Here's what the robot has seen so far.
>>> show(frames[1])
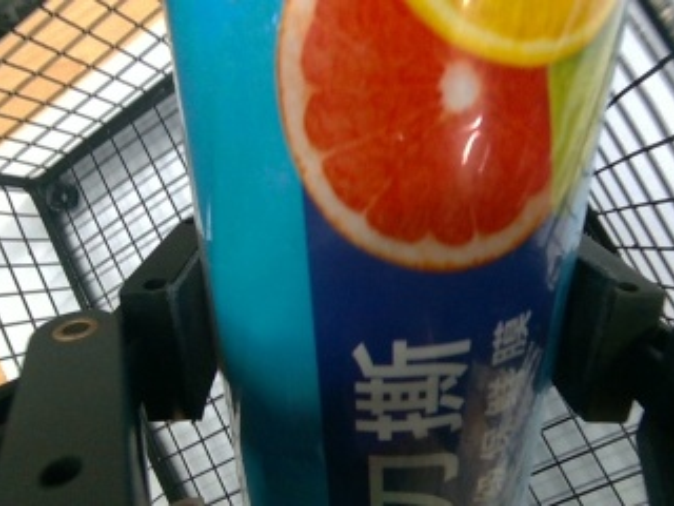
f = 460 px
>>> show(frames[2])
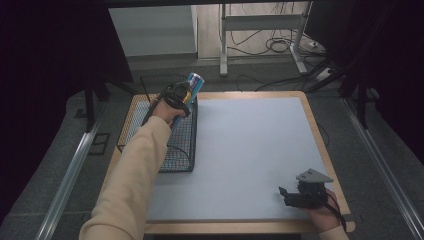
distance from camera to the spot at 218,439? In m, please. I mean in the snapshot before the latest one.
about 0.202 meters

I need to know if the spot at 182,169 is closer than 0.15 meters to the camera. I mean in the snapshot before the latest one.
no

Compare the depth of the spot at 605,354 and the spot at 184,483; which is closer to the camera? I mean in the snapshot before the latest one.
the spot at 605,354

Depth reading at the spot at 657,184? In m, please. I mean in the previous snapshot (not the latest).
about 0.154 meters

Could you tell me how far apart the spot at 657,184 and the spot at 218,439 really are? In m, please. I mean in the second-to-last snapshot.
about 0.200 meters

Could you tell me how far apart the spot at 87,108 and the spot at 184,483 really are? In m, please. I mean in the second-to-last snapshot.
about 0.174 meters

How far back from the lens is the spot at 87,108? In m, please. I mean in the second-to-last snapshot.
about 0.205 meters

